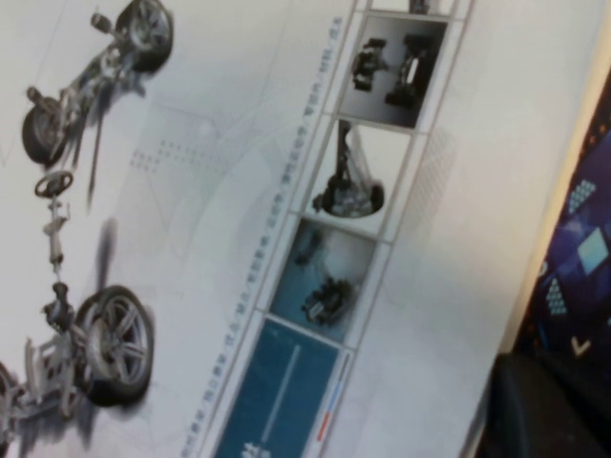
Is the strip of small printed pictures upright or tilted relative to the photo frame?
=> Tilted
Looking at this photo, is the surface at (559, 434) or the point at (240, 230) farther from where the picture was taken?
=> point at (240, 230)
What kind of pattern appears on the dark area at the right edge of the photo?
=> Light geometric shapes, including a diamond
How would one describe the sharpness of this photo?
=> The image is soft and somewhat blurry, so the small printed text is difficult to read.
